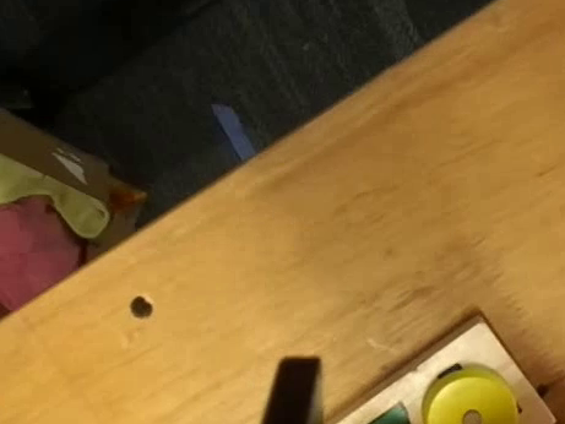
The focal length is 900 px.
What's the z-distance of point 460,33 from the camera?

341mm

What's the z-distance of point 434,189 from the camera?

350mm

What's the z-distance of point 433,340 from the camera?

358mm

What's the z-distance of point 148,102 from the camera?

1254mm

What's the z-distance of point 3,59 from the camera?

1264mm

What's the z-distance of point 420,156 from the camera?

348mm

